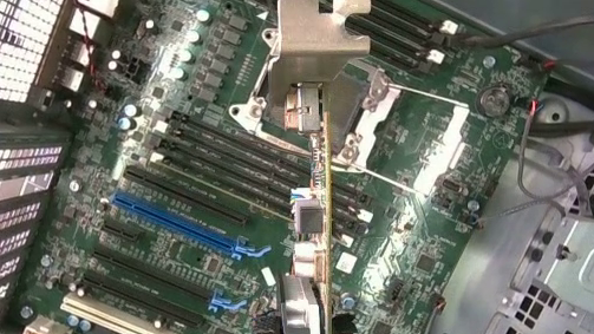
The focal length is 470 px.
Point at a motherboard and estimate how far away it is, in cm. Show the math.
Position in the image: (167, 242)
Edge pixels: (77, 94), (456, 263)
Size in pixels = sqrt((456 - 77)**2 + (263 - 94)**2) = 415 px
Physical size ~ 29.1 cm
Depth = focal length * physical size / size in pixels = 470 * 29.1 / 415 = 33.0 cm
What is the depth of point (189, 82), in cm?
31.6
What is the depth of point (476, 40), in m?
0.295
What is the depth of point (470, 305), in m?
0.356
